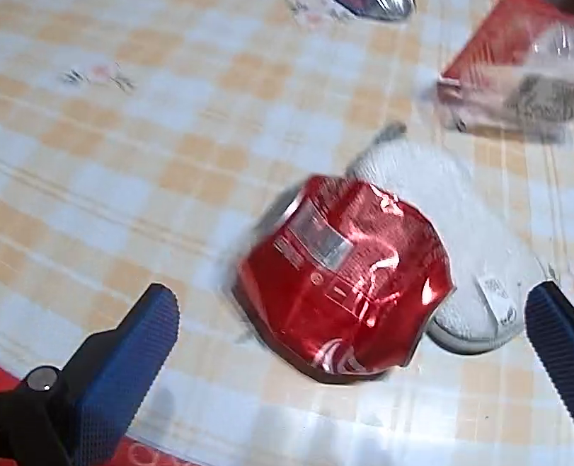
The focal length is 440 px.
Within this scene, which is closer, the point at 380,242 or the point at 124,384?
the point at 124,384

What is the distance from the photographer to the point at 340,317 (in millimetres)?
204

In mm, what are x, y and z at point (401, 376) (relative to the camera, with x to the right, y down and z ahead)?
(60, 81, 226)

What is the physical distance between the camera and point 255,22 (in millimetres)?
375

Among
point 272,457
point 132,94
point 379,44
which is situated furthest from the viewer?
point 379,44

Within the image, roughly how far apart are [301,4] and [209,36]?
0.359ft

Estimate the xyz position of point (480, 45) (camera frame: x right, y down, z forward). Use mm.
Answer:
(145, -141, 285)

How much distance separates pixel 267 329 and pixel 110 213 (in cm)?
12.1

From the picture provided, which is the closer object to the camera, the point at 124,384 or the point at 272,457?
the point at 124,384

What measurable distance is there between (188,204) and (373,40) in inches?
9.61

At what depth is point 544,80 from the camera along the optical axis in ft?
0.913

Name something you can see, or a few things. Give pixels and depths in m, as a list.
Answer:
- checked table (71, 111): 0.299 m
- crushed red can (346, 276): 0.207 m

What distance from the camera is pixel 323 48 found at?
366 mm

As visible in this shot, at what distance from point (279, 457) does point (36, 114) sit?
0.953ft

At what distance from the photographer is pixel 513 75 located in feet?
0.918

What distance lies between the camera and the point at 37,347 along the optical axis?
0.695 feet

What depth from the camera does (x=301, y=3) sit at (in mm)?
403

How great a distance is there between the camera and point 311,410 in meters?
0.214
